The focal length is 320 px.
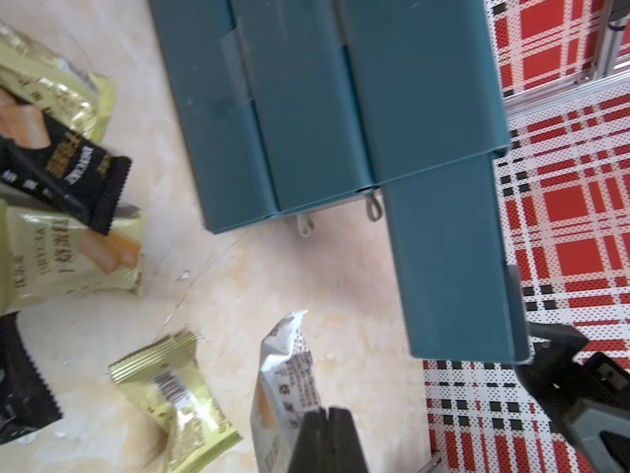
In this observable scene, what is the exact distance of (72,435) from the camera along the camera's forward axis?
176 mm

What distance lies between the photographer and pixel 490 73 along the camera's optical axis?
15.7 centimetres

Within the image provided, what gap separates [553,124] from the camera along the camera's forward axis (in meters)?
0.755

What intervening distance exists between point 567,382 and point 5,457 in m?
0.379

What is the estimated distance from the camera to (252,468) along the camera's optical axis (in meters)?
0.271

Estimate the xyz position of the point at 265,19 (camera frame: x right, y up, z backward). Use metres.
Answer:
(-0.032, 0.130, -0.212)

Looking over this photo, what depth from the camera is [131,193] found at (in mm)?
227

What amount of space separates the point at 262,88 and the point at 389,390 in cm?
48.2

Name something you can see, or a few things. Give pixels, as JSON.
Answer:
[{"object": "white cookie packet", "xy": [283, 395]}]

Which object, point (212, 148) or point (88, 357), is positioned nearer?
point (88, 357)

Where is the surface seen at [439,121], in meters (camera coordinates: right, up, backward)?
(0.066, 0.057, -0.170)

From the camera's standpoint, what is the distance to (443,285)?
0.186m

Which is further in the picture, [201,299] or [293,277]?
[293,277]

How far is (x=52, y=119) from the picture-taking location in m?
0.177

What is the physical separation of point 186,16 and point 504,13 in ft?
2.088

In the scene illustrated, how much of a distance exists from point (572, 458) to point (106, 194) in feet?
2.735

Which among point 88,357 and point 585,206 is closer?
point 88,357

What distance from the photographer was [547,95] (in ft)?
2.481
